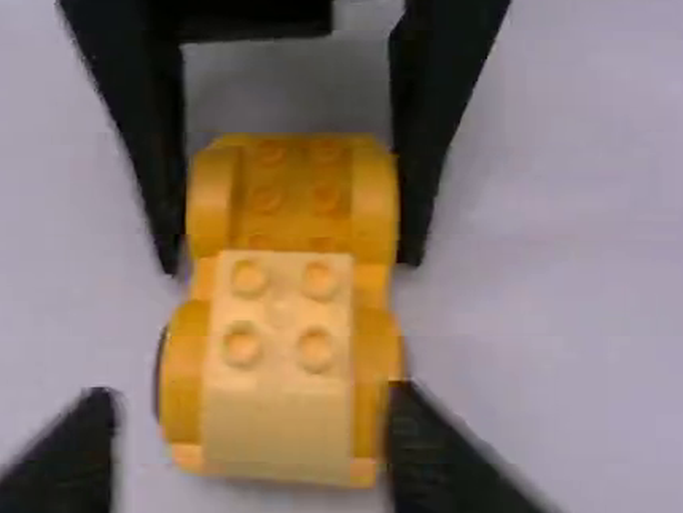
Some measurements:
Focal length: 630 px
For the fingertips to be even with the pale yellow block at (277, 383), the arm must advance 3 cm.
